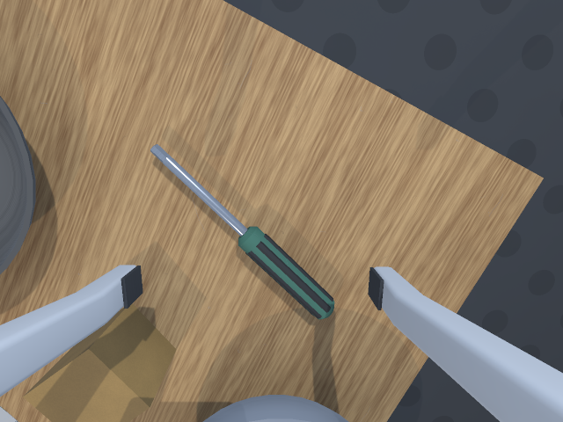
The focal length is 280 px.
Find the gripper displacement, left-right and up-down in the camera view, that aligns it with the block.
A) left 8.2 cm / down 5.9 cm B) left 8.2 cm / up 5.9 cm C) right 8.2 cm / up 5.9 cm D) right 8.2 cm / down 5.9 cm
A) left 8.2 cm / down 5.9 cm
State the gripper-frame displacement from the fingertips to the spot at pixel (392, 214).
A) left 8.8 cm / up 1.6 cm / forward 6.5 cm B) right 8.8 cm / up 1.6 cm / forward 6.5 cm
B) right 8.8 cm / up 1.6 cm / forward 6.5 cm
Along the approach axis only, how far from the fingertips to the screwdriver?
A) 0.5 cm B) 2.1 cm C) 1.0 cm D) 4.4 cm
D) 4.4 cm
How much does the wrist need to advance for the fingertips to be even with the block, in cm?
1.1 cm
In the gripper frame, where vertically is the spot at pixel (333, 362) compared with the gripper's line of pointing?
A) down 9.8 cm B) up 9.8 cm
A) down 9.8 cm
